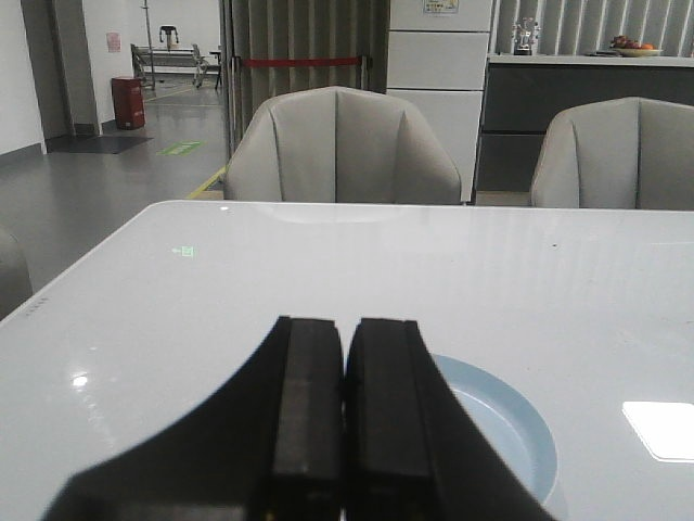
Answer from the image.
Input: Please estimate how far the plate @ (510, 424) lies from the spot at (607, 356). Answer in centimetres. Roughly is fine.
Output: 14 cm.
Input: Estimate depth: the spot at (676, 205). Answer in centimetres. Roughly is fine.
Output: 105 cm.
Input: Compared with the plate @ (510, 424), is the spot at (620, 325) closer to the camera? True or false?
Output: False.
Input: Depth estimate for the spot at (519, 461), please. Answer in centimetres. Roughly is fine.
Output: 36 cm.
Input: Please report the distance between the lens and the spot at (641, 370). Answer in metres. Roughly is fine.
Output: 0.46 m.
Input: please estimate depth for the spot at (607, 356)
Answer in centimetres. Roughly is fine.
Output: 48 cm.
